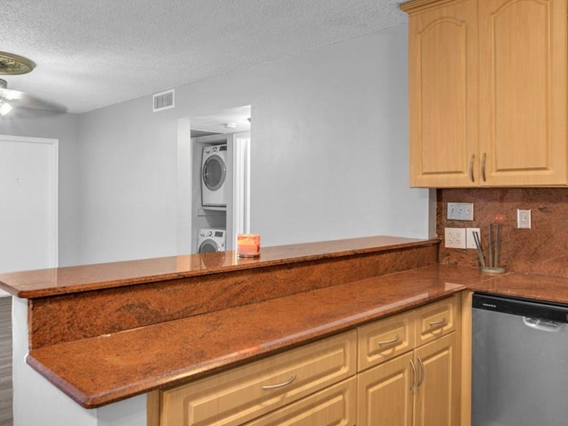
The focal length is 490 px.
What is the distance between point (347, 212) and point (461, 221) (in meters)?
0.79

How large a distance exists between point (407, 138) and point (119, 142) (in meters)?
3.63

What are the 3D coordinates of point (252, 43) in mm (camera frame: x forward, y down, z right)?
(3611, -1247, -245)

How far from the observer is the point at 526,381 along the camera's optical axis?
231 centimetres

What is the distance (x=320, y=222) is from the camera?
3.81 m

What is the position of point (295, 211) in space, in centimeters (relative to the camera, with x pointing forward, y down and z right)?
(397, -1, 8)

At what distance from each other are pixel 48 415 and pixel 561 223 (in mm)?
2655

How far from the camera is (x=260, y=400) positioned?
1.46m

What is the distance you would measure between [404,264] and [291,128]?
1.53 m

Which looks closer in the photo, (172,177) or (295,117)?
(295,117)

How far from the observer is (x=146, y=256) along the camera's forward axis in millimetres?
5302

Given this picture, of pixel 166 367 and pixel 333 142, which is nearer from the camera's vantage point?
pixel 166 367

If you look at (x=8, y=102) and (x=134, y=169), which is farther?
(x=134, y=169)

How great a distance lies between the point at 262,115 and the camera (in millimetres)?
4187

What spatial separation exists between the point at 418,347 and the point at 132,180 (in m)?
4.13

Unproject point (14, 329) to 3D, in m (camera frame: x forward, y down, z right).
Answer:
(1.49, 0.37, -0.86)

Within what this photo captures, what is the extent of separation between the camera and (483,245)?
10.0 ft

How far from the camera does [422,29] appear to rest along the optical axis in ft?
9.41

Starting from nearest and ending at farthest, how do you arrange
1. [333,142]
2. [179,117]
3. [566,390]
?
1. [566,390]
2. [333,142]
3. [179,117]

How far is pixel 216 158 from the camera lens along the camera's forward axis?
5.71 metres

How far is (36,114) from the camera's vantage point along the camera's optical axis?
5.90 m

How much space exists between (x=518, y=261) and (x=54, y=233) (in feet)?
17.6

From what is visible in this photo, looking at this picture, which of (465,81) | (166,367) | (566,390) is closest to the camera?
(166,367)
